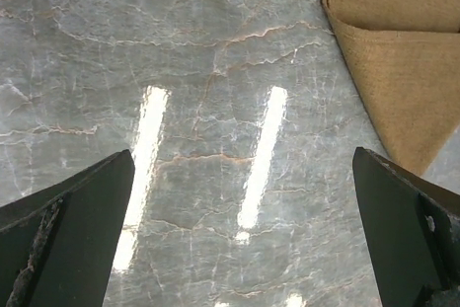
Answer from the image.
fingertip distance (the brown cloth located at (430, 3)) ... 12.4 in
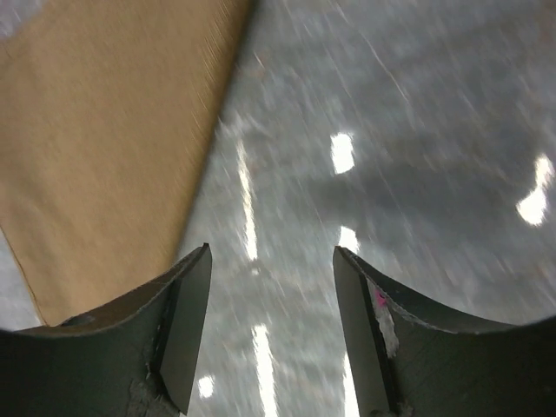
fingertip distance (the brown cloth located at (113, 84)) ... 6.2 in
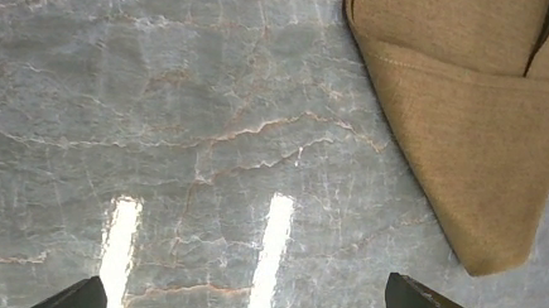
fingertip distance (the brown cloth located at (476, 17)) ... 12.7 in
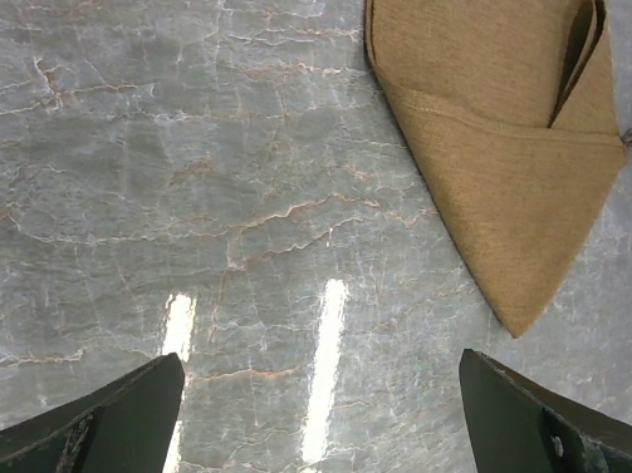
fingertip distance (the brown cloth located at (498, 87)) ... 12.9 in
